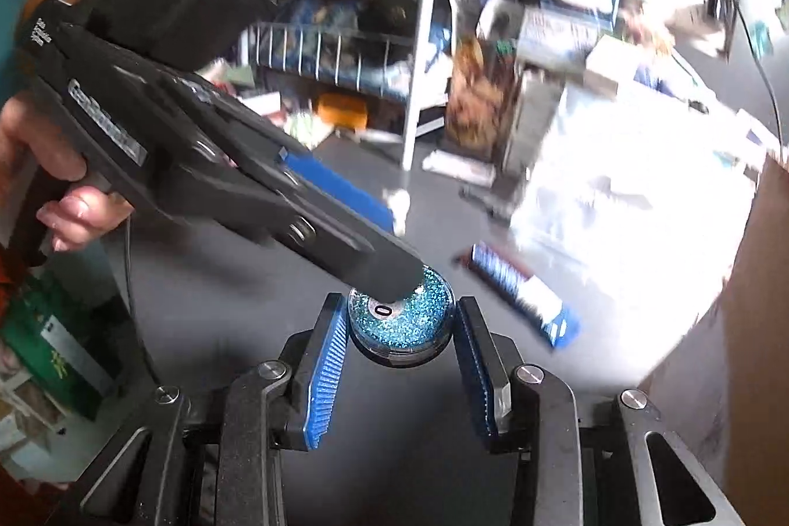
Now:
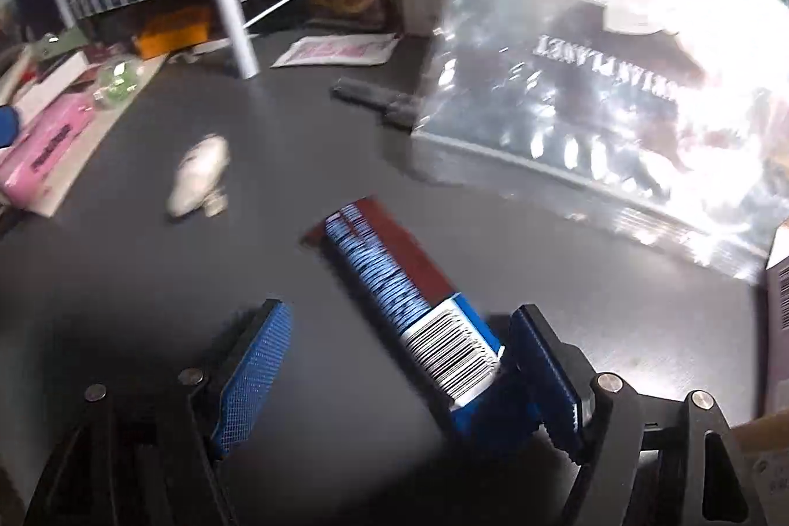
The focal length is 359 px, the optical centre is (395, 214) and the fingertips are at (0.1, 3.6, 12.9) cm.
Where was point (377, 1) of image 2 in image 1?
[490, 145]
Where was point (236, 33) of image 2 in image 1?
[409, 138]
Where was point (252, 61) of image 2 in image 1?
[411, 158]
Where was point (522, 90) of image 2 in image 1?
[565, 213]
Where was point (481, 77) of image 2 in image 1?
[546, 202]
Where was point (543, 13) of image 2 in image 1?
[581, 177]
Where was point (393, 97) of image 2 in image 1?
[496, 205]
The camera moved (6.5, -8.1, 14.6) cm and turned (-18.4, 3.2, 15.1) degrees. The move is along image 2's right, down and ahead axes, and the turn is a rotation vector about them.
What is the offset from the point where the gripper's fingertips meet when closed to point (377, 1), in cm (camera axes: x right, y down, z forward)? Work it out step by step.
Match in image 1: (490, 145)
Lens distortion: too large to triangulate
Depth ≈ 24.4 cm
Right of the camera ≈ -1.4 cm
Down from the camera ≈ -16.6 cm
Offset = (right, down, depth) - fingertips = (-1.4, -16.6, 24.4) - (0.1, 3.6, 12.9) = (-1.5, -20.2, 11.5) cm
Would the fingertips close on that exact spot? no
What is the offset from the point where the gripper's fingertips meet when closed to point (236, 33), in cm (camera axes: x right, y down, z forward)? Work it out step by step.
Match in image 1: (409, 138)
Lens distortion: too large to triangulate
Depth ≈ 20.4 cm
Right of the camera ≈ -10.8 cm
Down from the camera ≈ -12.3 cm
Offset = (right, down, depth) - fingertips = (-10.8, -12.3, 20.4) - (0.1, 3.6, 12.9) = (-10.9, -15.9, 7.5) cm
Would the fingertips close on that exact spot? no
